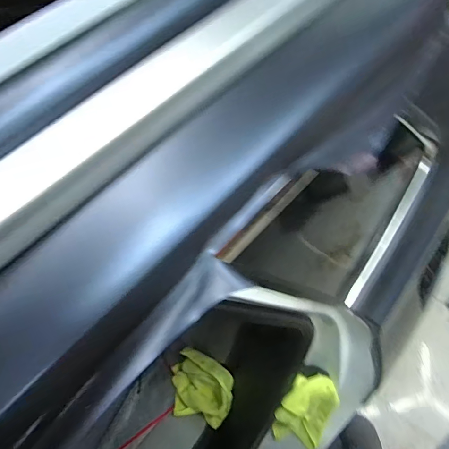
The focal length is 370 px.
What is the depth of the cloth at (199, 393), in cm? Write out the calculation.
Edge pixels: (211, 357), (211, 428)
True size ≈ 20.1 cm
Apparent size = 428 - 357 = 71 px
Depth = focal length · true size / apparent size = 370 · 20.1 / 71 = 104.7 cm
